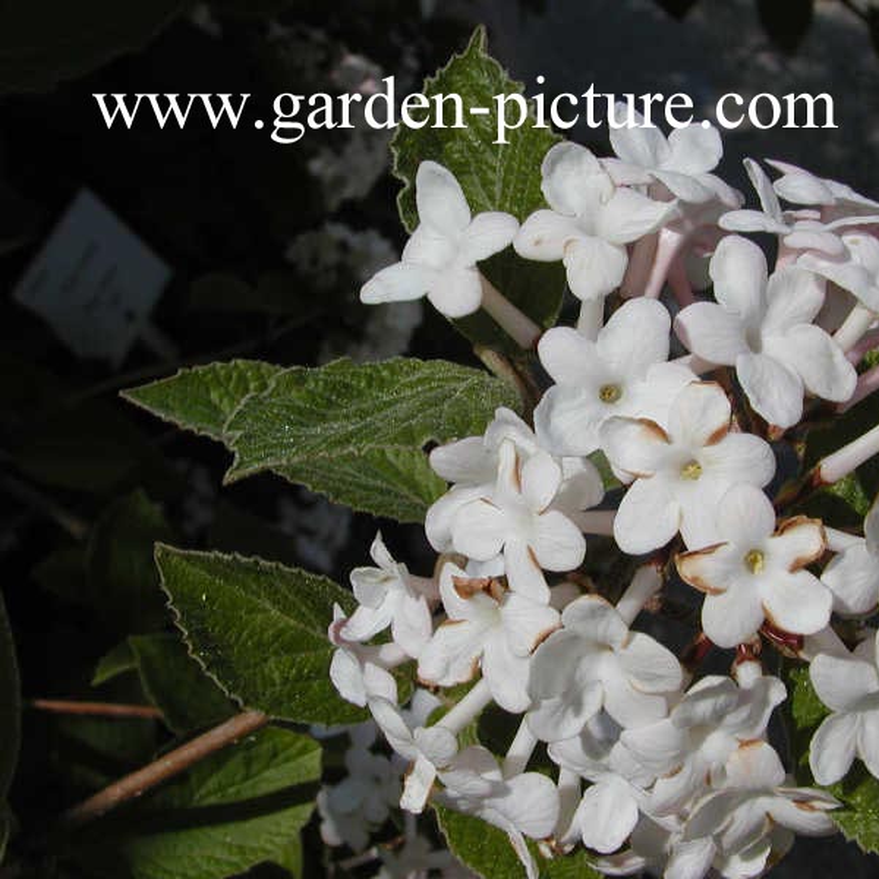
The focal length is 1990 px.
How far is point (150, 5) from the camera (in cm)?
30.7
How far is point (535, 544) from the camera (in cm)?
21.5
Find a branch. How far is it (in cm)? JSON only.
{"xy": [164, 768], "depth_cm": 26.7}
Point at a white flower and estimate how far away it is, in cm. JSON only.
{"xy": [766, 333], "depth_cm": 22.1}
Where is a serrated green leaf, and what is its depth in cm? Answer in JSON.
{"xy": [485, 180], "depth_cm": 25.6}
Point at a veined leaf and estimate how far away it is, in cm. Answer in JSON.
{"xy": [260, 630], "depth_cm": 25.2}
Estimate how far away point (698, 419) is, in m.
0.21
